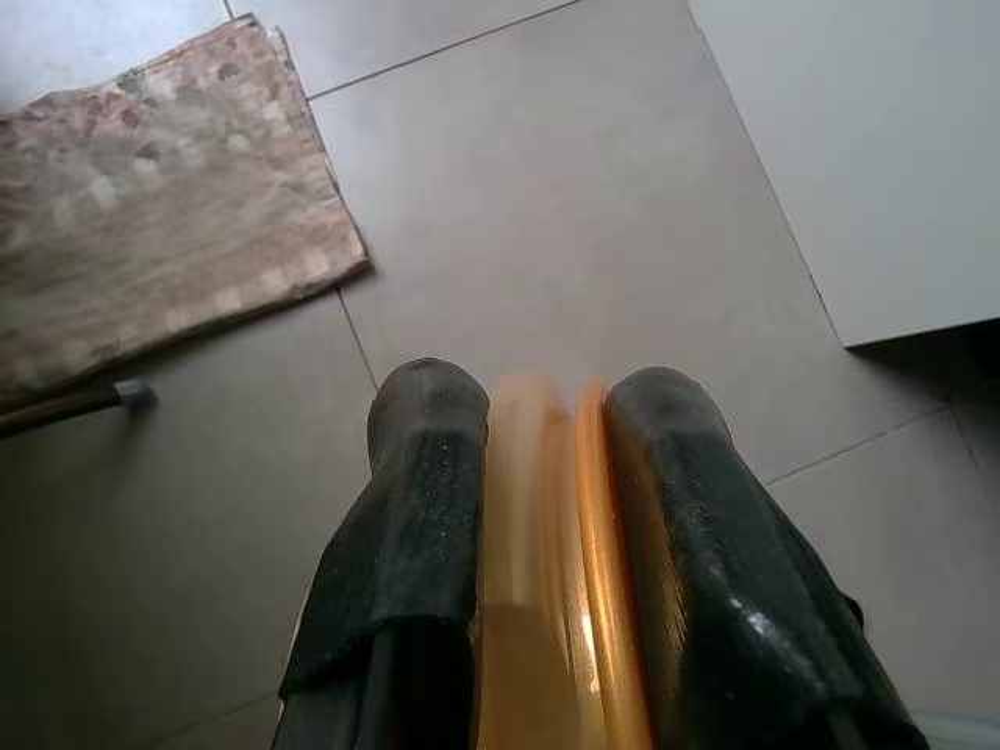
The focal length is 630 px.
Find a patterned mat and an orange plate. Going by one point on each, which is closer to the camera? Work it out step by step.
Patterned mat: pixel (158, 186), depth: about 69.9 cm
Orange plate: pixel (547, 547), depth: about 7.9 cm
Depths: 7.9 < 69.9
Answer: orange plate
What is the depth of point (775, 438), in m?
0.705
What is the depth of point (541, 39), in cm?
72.7
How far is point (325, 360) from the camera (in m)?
0.697
